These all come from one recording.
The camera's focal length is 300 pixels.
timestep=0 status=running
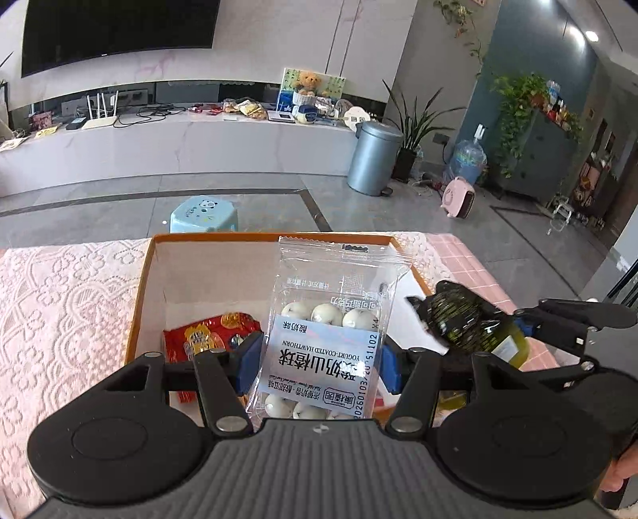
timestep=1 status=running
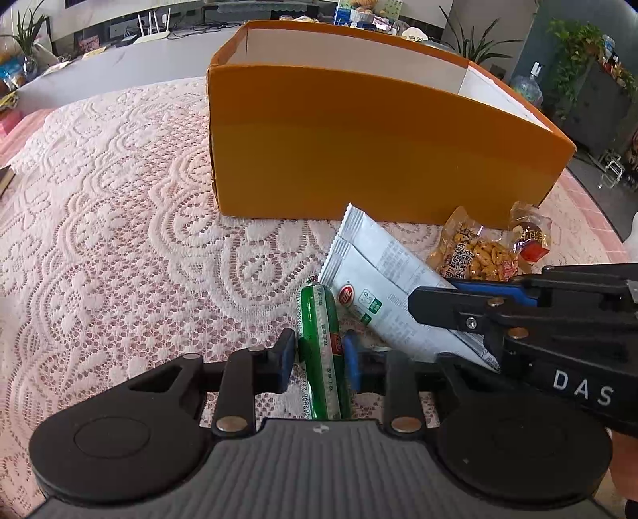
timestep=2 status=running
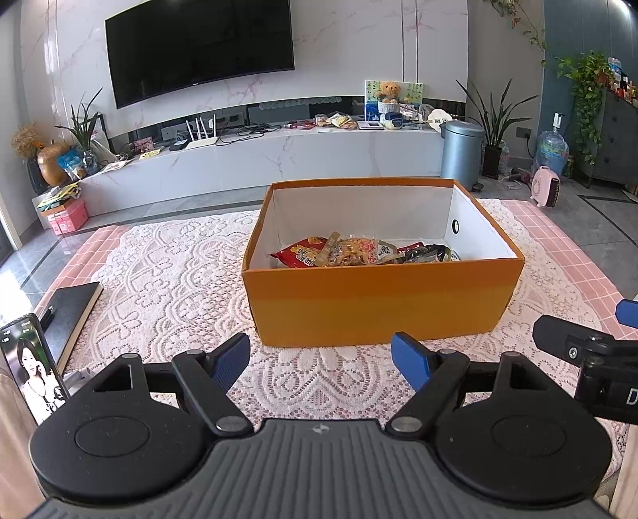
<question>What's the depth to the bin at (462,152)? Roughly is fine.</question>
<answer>Approx. 1.47 m</answer>
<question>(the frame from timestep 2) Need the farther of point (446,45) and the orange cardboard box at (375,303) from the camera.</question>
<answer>Point (446,45)</answer>
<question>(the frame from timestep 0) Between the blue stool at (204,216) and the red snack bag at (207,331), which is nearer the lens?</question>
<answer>The red snack bag</answer>
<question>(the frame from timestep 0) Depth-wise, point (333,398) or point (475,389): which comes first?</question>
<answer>Point (475,389)</answer>
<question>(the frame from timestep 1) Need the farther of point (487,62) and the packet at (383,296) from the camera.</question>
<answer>Point (487,62)</answer>
